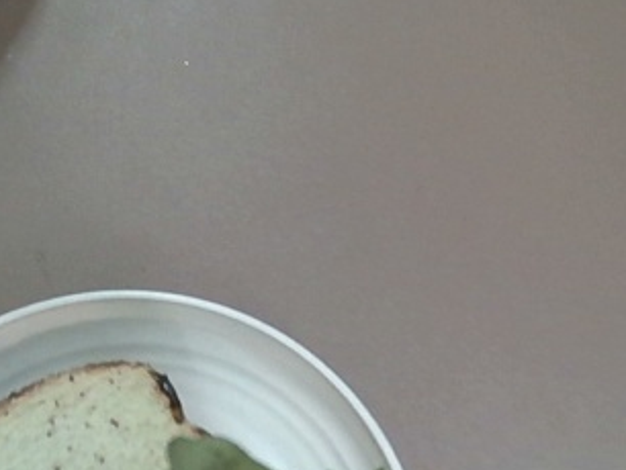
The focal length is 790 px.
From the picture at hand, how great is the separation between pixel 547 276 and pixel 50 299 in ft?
0.607

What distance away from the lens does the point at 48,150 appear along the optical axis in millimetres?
318

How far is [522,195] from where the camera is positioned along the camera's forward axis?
30.9 cm

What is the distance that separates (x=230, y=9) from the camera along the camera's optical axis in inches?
13.55

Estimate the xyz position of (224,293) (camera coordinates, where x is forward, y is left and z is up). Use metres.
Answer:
(0.294, 0.033, -0.022)

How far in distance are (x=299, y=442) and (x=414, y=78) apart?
0.157 meters

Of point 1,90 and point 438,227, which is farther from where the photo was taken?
point 1,90

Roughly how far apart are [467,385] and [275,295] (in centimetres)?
7.8

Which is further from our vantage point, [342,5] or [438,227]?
[342,5]

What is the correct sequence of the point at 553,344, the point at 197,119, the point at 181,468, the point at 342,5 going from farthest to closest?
the point at 342,5 > the point at 197,119 > the point at 553,344 > the point at 181,468

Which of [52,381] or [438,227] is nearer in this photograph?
[52,381]

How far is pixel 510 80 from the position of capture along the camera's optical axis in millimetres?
330

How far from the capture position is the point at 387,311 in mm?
291

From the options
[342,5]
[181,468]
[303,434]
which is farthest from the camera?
[342,5]

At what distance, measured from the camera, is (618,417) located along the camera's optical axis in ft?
0.899

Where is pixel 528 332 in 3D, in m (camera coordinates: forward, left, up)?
(0.287, -0.080, -0.036)

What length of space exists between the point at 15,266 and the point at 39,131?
0.057m

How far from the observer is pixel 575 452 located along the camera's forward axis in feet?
0.885

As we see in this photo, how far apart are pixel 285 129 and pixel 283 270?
2.35 inches

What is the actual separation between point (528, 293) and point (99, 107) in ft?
0.603

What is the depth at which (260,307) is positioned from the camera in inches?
11.49

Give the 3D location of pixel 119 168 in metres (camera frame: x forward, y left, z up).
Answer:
(0.315, 0.075, 0.025)

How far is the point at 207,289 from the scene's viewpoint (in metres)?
0.295
